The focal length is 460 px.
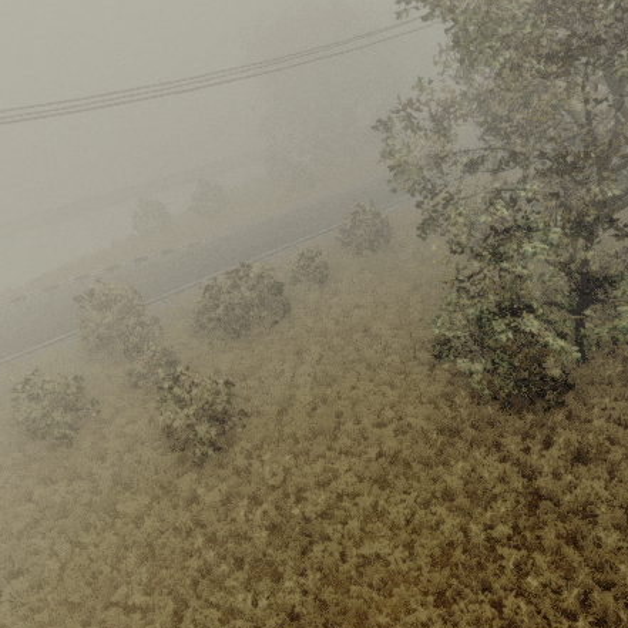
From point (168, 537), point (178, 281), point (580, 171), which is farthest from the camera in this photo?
point (178, 281)

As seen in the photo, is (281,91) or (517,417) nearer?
(517,417)

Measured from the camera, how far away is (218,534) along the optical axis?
12.2m

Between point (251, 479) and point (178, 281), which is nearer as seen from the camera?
point (251, 479)

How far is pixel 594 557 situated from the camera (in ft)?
32.6

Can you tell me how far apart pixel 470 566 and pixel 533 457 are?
11.7ft

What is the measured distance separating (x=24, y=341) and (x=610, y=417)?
27.6 meters

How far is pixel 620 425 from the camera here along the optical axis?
13178 millimetres

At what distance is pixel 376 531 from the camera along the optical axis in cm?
1149

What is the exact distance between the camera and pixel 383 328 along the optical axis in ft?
63.5

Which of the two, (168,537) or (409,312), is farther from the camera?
(409,312)

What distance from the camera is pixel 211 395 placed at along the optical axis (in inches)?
563

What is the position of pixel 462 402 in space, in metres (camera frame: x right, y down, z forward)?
(4.80, 2.88, 14.61)

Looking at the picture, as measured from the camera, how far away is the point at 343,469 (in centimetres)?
1345

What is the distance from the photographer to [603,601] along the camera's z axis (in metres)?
8.79

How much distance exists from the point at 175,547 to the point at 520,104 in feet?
50.0

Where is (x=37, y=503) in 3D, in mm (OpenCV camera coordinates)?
(-9013, 6205, 14791)

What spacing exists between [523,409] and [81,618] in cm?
1306

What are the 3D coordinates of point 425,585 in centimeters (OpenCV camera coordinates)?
(240, 588, 963)

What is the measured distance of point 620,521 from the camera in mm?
10474

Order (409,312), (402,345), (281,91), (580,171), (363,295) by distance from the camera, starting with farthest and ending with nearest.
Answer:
(281,91), (363,295), (409,312), (402,345), (580,171)
